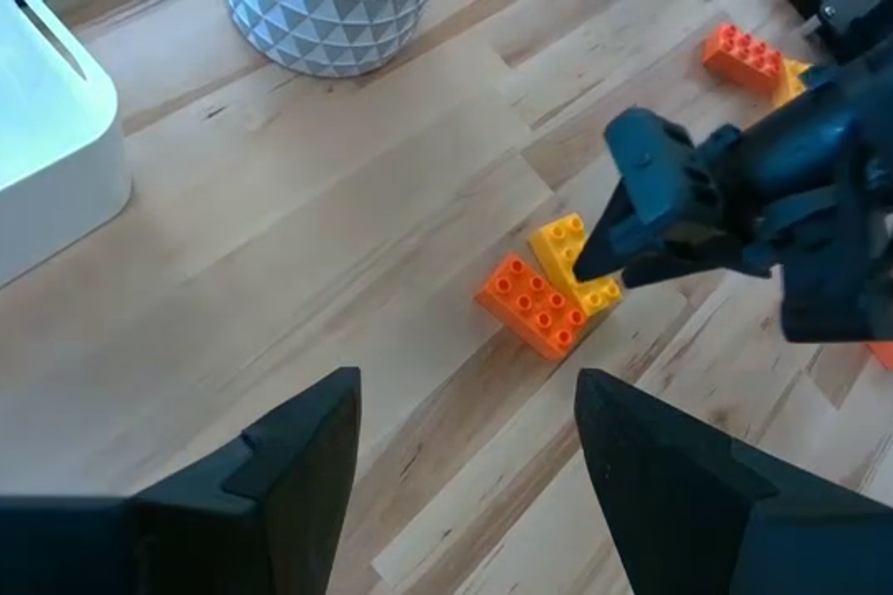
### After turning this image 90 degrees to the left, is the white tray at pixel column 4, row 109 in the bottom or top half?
bottom

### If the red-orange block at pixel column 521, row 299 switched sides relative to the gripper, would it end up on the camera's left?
yes

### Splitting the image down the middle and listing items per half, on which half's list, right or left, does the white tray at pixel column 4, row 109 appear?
left

